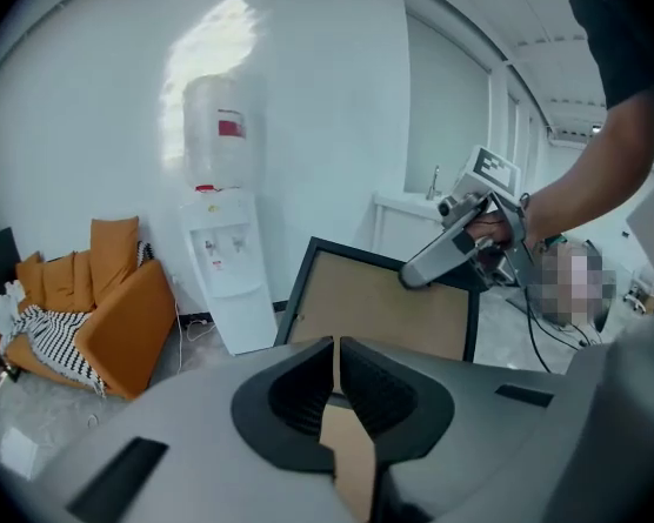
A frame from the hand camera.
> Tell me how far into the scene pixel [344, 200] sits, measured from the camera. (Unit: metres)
That's 1.099m.
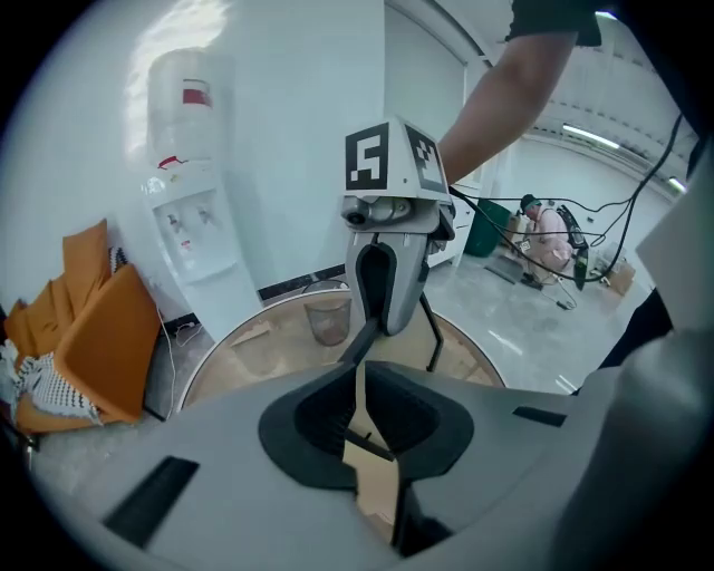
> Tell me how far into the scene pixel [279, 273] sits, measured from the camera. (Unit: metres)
That's 1.081m.
